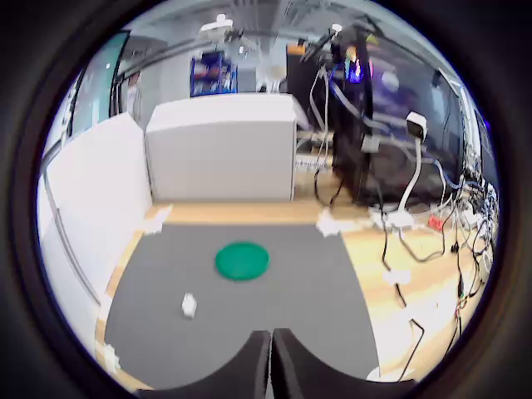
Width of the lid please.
8.6 centimeters.
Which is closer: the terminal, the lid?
The terminal.
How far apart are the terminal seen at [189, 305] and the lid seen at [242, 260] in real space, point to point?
12.6 centimeters.
